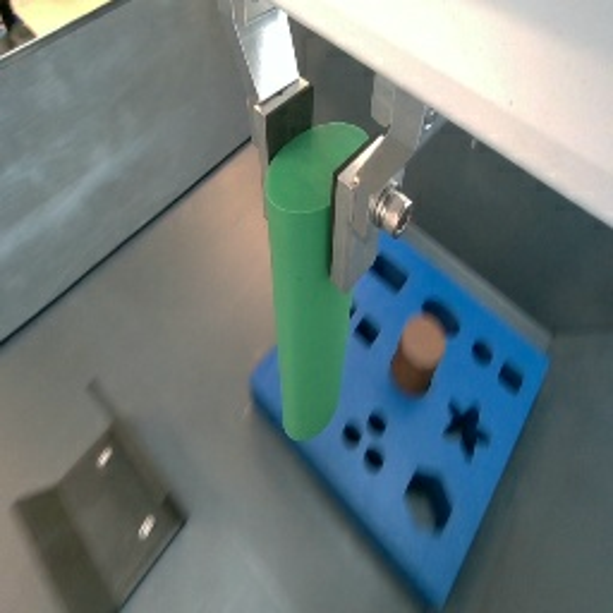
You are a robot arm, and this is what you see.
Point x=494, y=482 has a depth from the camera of 34.3 cm.
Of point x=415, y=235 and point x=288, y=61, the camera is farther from point x=415, y=235.
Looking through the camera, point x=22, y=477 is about 39.1 cm away.
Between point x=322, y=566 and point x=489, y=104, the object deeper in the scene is point x=322, y=566.
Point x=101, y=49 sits 50.4 cm from the camera.
